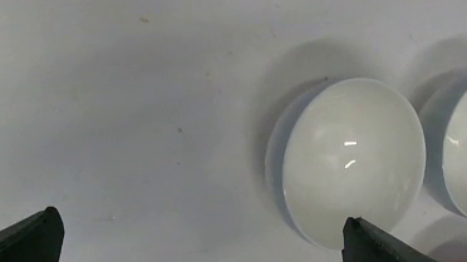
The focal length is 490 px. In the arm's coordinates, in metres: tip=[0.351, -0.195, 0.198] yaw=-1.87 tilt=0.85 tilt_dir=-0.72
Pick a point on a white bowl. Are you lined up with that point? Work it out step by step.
White bowl: pixel (354, 148)
Going straight down, the gripper lands at: (93, 160)
Gap right in the image ≈ 0.190 m
Gap up in the image ≈ 0.005 m
Image right, in the arm's axes = (cos(yaw), sin(yaw)) = (cos(-1.87), sin(-1.87)) = (-0.295, -0.956)
Image up, in the arm's axes = (-sin(yaw), cos(yaw)) = (0.956, -0.295)
Move = gap right × image right + gap up × image up = 0.190 × (-0.295, -0.956) + 0.005 × (0.956, -0.295) = (-0.051, -0.183) m
Target = tip + move = (0.351, -0.195) + (-0.051, -0.183) = (0.300, -0.378) m
Distance to move = √((-0.051)² + (-0.183)²) = 0.190 m
Lined up (within 0.02 m)? 0.190 ≥ 0.02, so no
